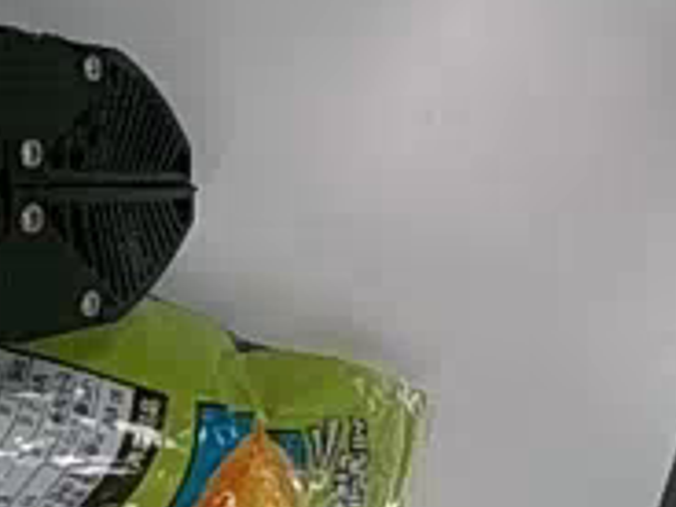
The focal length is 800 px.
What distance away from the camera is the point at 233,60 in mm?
241

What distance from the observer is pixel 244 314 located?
0.845 ft

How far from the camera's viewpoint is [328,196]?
10.60 inches

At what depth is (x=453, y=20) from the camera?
29.0 centimetres

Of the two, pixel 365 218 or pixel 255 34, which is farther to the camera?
pixel 365 218

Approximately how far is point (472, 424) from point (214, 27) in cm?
18.8

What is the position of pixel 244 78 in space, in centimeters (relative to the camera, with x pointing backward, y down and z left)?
(-24.4, -5.3, 2.8)

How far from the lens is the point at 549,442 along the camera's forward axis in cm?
36.2

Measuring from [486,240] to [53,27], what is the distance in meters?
0.18

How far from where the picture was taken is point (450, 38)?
0.950 ft

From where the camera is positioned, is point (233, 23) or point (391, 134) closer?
point (233, 23)

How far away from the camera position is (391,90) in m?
0.28

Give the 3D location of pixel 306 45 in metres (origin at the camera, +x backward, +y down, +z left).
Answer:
(-0.255, -0.067, 0.010)

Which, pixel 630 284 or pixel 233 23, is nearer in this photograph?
pixel 233 23

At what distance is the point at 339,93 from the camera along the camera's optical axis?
0.27 m

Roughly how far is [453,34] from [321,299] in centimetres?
11.0

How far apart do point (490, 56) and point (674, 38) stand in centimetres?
13.5

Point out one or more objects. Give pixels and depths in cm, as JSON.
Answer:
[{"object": "bag", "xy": [361, 431], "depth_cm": 24.7}]
